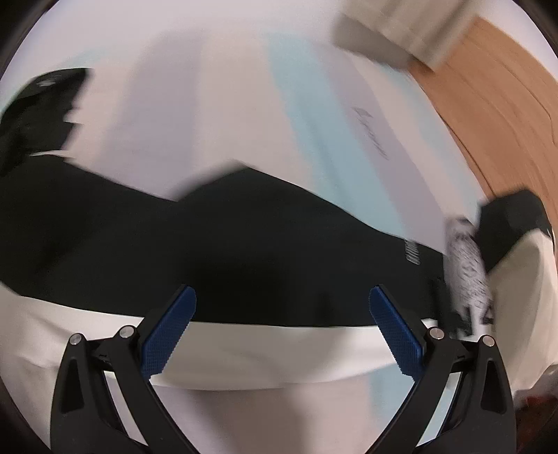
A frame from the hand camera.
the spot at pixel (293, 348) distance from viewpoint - 17.9 cm
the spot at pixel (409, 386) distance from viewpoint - 18.2 cm
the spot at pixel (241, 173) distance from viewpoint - 18.6 cm
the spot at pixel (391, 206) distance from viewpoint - 32.2 cm
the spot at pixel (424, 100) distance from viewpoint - 62.5 cm
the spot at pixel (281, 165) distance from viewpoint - 28.6 cm
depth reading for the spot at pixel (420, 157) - 43.3 cm
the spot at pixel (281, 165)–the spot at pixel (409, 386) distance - 34.5 cm
